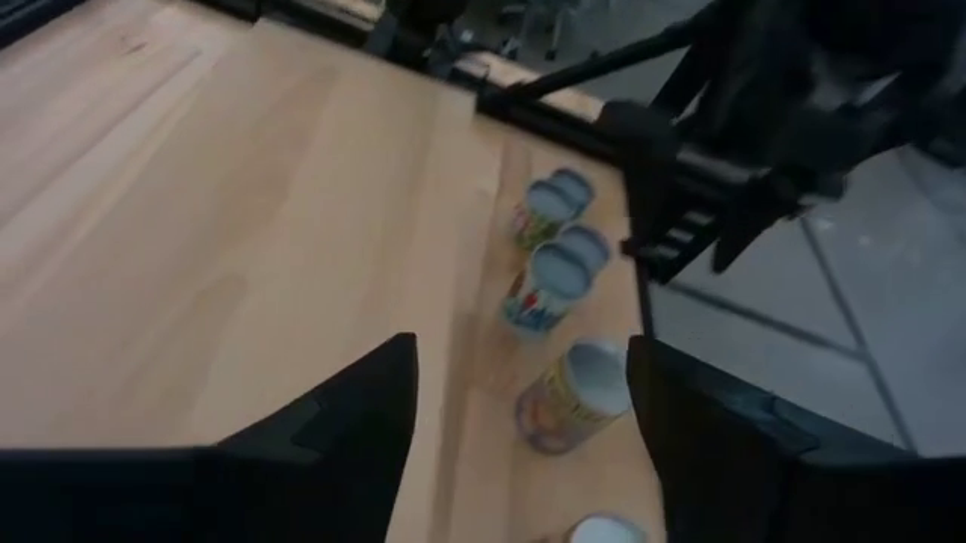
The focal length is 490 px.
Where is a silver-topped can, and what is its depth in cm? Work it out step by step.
Location: (545, 211)
Opposite edges: (515, 239), (561, 192)
Apparent size = √((561 − 515)² + (239 − 192)²) = 66 px
Physical size ≈ 7.8 cm
Depth = focal length × physical size ÷ apparent size = 490 × 7.8 ÷ 66 = 57.9 cm
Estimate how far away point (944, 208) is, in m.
3.61
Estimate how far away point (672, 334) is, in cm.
180.4
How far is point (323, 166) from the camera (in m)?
0.34
